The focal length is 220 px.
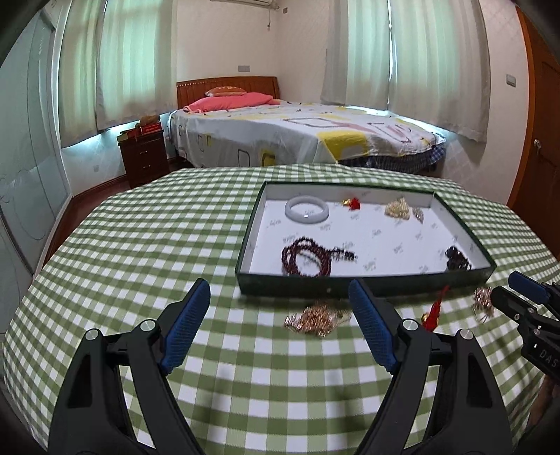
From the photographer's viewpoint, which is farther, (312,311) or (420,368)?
(312,311)

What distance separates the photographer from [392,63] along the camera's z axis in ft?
4.218

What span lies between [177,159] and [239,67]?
1.401 meters

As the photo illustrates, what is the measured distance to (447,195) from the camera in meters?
0.406

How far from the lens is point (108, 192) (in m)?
1.681

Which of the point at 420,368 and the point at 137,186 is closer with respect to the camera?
the point at 420,368

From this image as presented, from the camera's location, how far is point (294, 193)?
1.204 ft

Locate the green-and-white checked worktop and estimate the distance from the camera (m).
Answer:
(123, 245), 0.272 m

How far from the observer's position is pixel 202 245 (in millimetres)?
276

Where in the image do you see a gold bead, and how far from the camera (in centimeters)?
[434, 313], 16.0 centimeters

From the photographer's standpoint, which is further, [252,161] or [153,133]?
[153,133]

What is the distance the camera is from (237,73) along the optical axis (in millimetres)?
2173

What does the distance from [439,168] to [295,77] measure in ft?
6.487

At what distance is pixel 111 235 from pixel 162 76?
2.220m

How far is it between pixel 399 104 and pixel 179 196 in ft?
6.032

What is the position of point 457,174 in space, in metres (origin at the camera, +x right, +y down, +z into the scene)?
(1.441, -0.417, 1.274)

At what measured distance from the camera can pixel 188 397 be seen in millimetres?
119

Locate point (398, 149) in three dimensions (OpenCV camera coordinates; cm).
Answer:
(53.7, -34.6, 83.2)

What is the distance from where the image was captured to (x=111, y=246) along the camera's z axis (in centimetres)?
26.9
